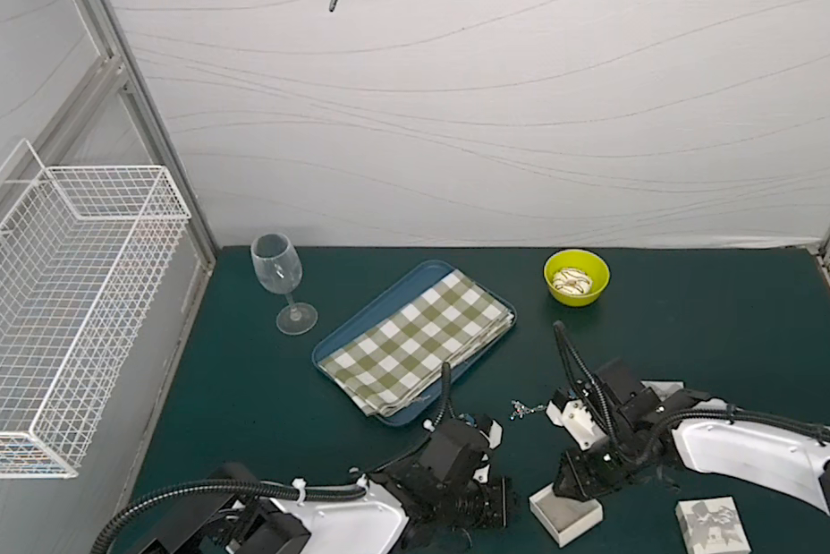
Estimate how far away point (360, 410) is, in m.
0.994
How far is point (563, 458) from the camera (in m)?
0.814
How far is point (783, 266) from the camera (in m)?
1.246
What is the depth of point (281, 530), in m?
0.475
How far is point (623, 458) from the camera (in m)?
0.766
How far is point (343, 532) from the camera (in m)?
0.560
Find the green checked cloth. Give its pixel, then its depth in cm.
(402, 357), 107.7 cm
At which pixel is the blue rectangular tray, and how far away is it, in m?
(383, 310), 1.141 m
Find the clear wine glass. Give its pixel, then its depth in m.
(275, 261), 0.997 m
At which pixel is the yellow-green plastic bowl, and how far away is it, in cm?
(596, 267), 116.2 cm
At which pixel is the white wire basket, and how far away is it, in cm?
(10, 352), 70.0 cm
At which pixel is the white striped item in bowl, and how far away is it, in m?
(571, 280), 1.153 m
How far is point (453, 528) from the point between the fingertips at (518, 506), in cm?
14.8
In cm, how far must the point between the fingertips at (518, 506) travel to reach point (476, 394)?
22.2
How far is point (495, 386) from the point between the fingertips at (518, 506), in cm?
24.0
